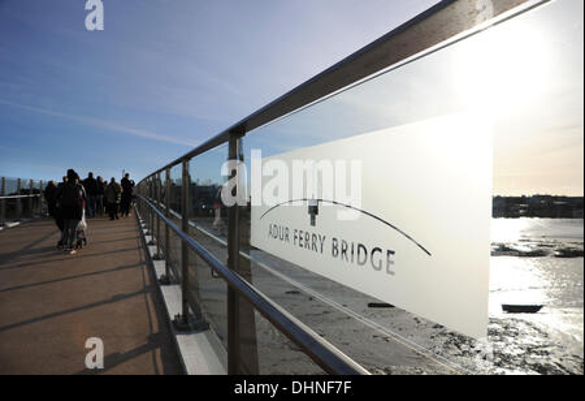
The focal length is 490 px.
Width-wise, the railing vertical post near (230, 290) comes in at 9 centimeters.
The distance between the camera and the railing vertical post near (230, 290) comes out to 255 centimeters.
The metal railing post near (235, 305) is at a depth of 252 centimeters.
